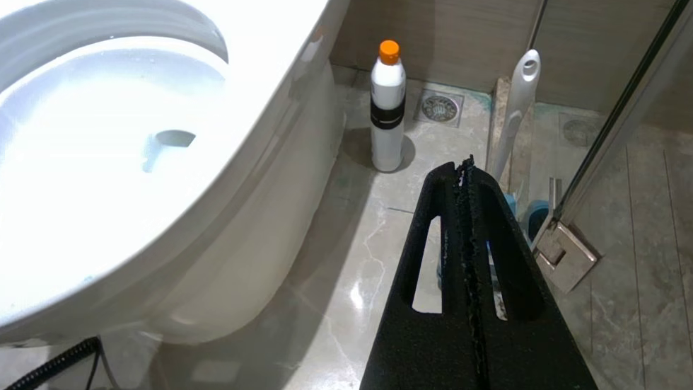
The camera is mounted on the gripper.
> Is the cleaner bottle's width under 8.9cm?
1. No
2. Yes
2
> Please identify which of the toilet bowl and the toilet brush is nearest the camera.
1. the toilet brush
2. the toilet bowl
1
> If I'm looking through this camera, how far away is the cleaner bottle?
1. 79cm
2. 26cm
3. 45cm
4. 15cm
1
